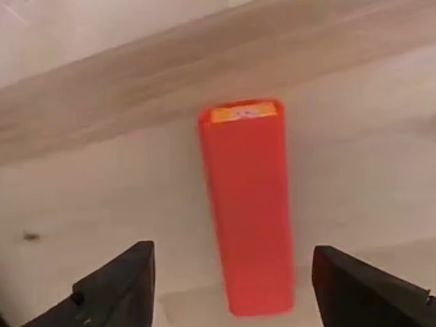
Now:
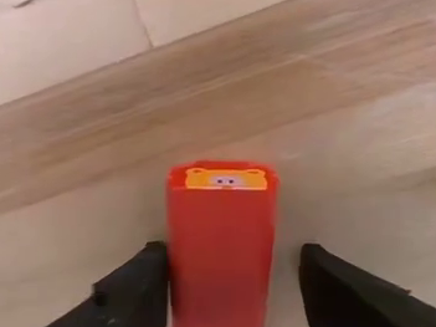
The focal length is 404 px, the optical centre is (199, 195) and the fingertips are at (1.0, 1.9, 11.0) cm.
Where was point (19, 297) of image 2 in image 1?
[93, 220]
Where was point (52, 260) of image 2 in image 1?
[125, 187]
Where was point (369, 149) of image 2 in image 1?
[390, 96]
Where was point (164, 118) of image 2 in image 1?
[229, 67]
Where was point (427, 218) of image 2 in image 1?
[432, 155]
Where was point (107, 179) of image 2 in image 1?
[177, 117]
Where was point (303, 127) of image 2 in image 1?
[340, 76]
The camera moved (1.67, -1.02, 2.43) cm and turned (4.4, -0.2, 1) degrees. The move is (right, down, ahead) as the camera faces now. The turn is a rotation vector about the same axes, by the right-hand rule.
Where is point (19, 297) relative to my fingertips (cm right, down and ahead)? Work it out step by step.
In image 1: (93, 220)
Lens distortion: small
Corrected for the turn = (93, 220) rotated by (-4.4, 0.2, -1) degrees = (94, 253)
Parallax in x = 94 - 19 = 75 px
Pixels from centre = 94 - 199 = -105 px
Depth = (focal length * move right - pixels from centre * move ahead) / parallax = (404 * 1.67 - (-105) * 2.43) / 75 = (674.68 - (-255.15)) / 75 = 929.83 / 75 = 12.4 cm
Right of the camera = (x - centre x) * depth / focal length = (19 - 199) * 12.4 / 404 = -5.5 cm
Down from the camera = (y - centre y) * depth / focal length = (297 - 195) * 12.4 / 404 = 3.1 cm
Offset = (right, down, depth) - fingertips = (-5.5, 3.1, 12.4) - (1.0, 1.9, 11.0) = (-6.5, 1.2, 1.4) cm
Between the fingers? no
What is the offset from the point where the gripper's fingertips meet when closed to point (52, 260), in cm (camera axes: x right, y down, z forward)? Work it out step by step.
In image 1: (125, 187)
Lens distortion: small
Corrected for the turn = (125, 187) rotated by (-4.4, 0.2, -1) degrees = (126, 219)
Parallax in x = 126 - 52 = 74 px
Pixels from centre = 126 - 199 = -73 px
Depth = (focal length * move right - pixels from centre * move ahead) / parallax = (404 * 1.67 - (-73) * 2.43) / 74 = (674.68 - (-177.39)) / 74 = 852.07 / 74 = 11.5 cm
Right of the camera = (x - centre x) * depth / focal length = (52 - 199) * 11.5 / 404 = -4.2 cm
Down from the camera = (y - centre y) * depth / focal length = (260 - 195) * 11.5 / 404 = 1.9 cm
Offset = (right, down, depth) - fingertips = (-4.2, 1.9, 11.5) - (1.0, 1.9, 11.0) = (-5.2, 0.0, 0.5) cm
Between the fingers? no
